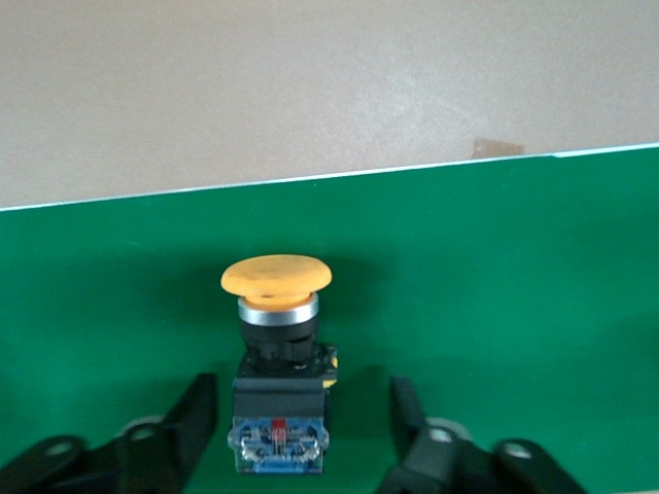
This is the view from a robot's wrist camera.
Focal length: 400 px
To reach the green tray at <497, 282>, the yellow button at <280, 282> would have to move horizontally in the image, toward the right.
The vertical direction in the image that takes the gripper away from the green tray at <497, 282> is down.
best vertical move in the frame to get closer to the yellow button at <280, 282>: up
